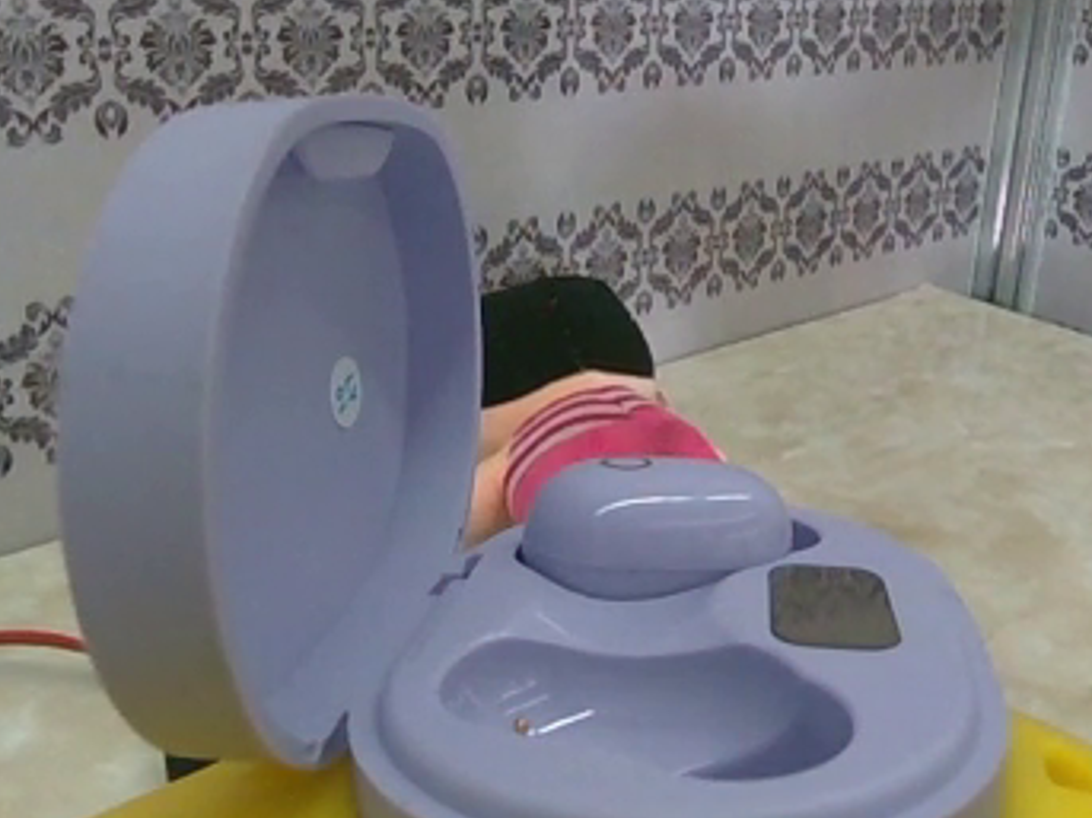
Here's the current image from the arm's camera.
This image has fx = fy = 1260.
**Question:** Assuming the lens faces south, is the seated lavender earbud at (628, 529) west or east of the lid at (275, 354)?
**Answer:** west

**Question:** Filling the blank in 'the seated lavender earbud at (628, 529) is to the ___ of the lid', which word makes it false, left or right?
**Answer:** left

